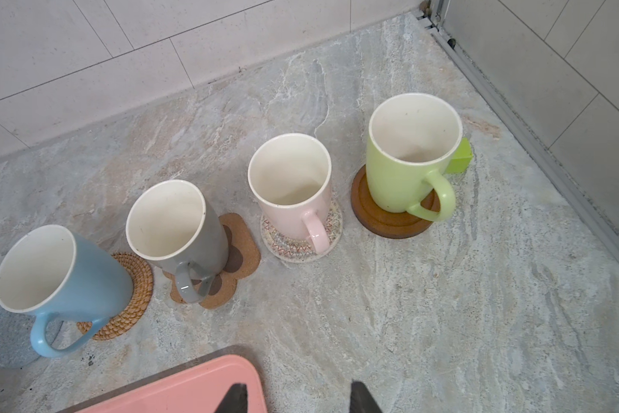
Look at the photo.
distance gripper fingertips→the green mug near (415, 125)?
Answer:
approx. 11.6 inches
distance gripper fingertips→the rattan coaster near (139, 303)?
Answer:
approx. 13.1 inches
distance gripper fingertips→the grey mug near (187, 257)?
Answer:
approx. 8.0 inches
distance gripper fingertips→the wooden coaster near (390, 225)?
Answer:
approx. 11.1 inches
